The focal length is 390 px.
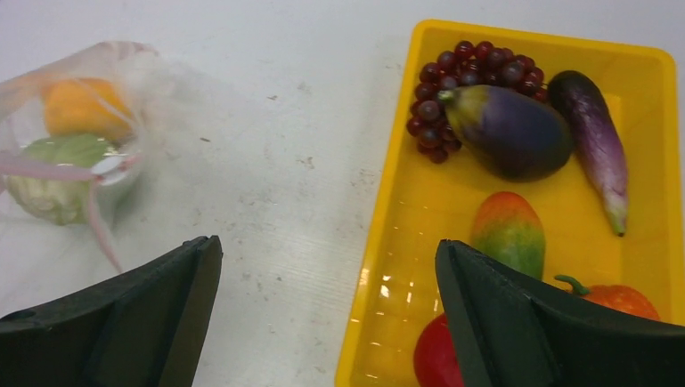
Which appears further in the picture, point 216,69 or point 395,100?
point 216,69

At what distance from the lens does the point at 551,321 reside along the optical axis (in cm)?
7.2

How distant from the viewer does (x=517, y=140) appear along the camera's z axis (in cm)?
32.0

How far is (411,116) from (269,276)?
0.213 m

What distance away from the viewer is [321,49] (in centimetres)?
47.4

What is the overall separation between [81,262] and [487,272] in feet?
1.432

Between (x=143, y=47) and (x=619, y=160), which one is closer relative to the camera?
(x=619, y=160)

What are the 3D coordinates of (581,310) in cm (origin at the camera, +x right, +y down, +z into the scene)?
(4.8, 2.4, 7.8)

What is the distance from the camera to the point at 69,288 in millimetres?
391

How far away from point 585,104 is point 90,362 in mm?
433

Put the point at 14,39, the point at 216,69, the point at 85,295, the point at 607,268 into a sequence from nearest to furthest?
1. the point at 85,295
2. the point at 607,268
3. the point at 216,69
4. the point at 14,39

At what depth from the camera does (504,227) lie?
0.322 meters

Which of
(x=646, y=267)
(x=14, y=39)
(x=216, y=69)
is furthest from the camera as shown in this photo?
(x=14, y=39)

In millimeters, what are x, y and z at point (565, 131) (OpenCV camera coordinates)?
(197, -55, 344)

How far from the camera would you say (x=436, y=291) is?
36.3 cm

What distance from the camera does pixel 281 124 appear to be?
1.447 feet

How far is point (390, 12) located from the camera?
48.6cm

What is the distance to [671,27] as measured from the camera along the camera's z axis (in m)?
0.451

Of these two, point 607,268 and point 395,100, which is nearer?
point 607,268

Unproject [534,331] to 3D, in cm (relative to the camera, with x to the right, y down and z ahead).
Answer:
(3.9, 2.8, 7.8)

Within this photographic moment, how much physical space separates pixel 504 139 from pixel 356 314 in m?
0.186

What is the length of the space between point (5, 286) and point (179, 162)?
221mm

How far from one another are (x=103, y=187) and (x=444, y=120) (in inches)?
13.23
